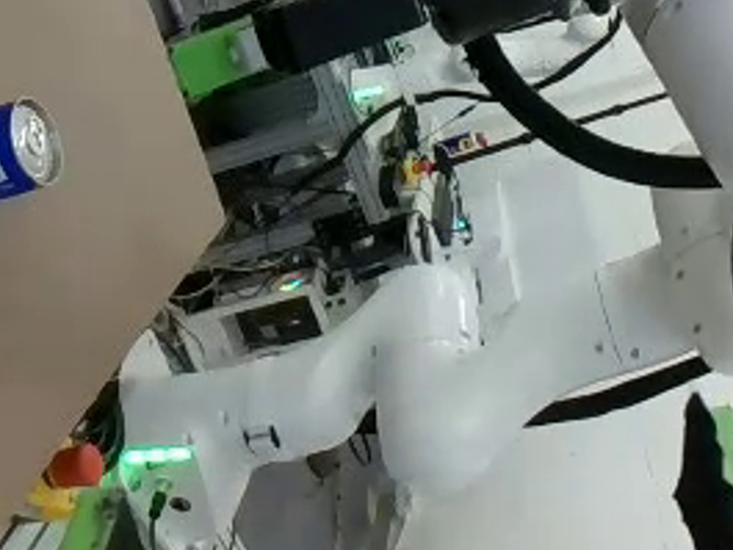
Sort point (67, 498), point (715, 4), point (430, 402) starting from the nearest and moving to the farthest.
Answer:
point (715, 4)
point (67, 498)
point (430, 402)

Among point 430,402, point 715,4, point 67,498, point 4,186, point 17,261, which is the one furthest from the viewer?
point 430,402

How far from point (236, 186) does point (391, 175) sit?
0.557 metres

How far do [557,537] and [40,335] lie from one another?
3651 mm

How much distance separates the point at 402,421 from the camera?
94.0 cm

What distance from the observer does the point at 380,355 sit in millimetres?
983

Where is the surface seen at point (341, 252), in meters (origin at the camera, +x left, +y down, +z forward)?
(0.078, -0.068, 3.152)

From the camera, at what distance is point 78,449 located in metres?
0.821

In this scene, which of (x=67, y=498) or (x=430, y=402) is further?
(x=430, y=402)

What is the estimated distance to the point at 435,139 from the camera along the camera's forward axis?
3.190 meters

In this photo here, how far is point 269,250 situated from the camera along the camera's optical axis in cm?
300.4

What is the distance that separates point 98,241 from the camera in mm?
852

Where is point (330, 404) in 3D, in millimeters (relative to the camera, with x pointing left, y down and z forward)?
(36, 131, 1004)

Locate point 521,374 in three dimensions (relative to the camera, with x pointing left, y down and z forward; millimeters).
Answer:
(-137, 89, 881)

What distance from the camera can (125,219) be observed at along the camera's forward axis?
912mm

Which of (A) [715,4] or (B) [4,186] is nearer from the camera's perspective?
(A) [715,4]

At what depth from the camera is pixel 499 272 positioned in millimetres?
2847

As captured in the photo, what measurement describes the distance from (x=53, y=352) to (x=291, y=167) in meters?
2.203

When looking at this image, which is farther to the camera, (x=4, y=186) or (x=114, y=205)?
(x=114, y=205)

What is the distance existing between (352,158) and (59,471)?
1864mm

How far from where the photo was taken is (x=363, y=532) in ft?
14.053

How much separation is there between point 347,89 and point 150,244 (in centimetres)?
166.2

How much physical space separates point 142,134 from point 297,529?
9.301ft
